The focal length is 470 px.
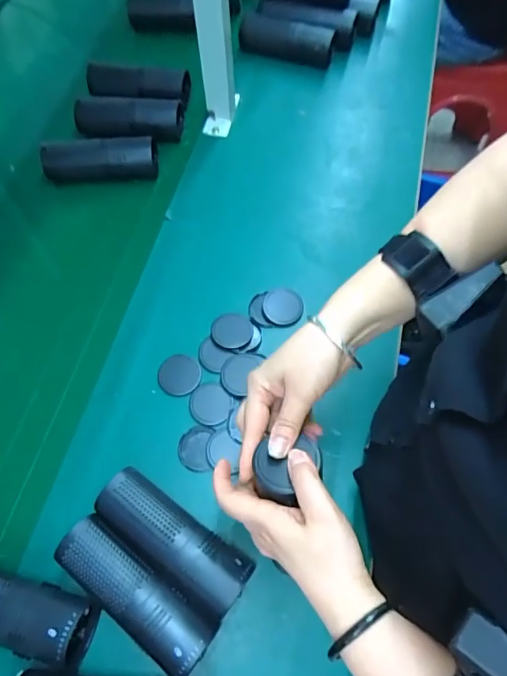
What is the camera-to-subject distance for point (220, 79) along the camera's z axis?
2.456 feet

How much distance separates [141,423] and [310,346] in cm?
26.0

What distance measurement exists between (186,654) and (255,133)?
0.71 meters

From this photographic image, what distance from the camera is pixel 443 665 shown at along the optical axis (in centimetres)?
27.3

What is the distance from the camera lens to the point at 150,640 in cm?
40.8

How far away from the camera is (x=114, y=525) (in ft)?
1.49

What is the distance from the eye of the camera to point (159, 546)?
17.36 inches

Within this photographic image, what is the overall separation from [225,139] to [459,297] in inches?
21.39

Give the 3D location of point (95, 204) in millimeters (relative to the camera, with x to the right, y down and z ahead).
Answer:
(-375, -317, 1118)

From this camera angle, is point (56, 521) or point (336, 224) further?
point (336, 224)

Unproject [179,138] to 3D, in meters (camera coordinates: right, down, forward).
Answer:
(-0.118, -0.317, 0.749)

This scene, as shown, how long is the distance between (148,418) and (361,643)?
330mm

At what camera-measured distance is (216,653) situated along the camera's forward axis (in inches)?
17.44

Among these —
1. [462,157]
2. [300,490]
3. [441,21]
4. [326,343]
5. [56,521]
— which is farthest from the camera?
[462,157]

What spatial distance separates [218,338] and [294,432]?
0.759 feet

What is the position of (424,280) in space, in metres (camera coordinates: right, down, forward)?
(0.131, -0.044, 0.362)

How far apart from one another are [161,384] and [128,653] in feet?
0.89

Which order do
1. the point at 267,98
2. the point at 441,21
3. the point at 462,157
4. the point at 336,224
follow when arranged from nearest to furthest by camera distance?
1. the point at 336,224
2. the point at 267,98
3. the point at 441,21
4. the point at 462,157

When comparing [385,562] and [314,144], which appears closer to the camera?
[385,562]

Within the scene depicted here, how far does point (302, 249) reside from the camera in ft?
2.14

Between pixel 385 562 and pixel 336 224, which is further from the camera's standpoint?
pixel 336 224

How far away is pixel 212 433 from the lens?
534mm

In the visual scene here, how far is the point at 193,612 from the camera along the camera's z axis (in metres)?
0.42
